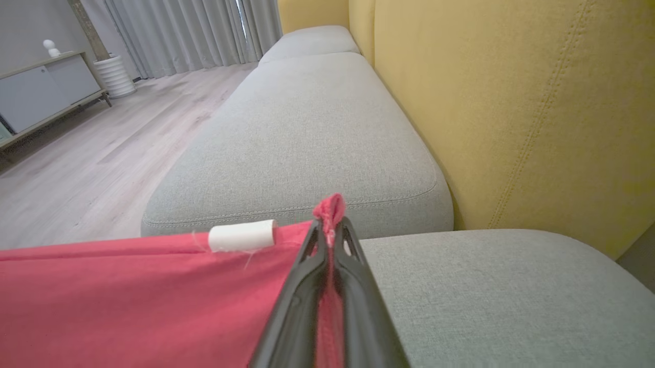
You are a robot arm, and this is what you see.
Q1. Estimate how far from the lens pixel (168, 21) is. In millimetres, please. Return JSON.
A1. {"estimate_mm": 2800}

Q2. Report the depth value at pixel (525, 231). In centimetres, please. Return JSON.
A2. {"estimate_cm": 30.6}

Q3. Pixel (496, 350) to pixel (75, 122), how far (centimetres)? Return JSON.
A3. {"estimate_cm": 316.9}

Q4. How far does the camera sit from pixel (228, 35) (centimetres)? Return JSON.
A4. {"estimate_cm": 290.2}

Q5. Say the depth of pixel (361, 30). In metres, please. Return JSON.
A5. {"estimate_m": 1.351}

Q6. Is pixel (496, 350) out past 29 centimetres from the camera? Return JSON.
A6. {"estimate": false}

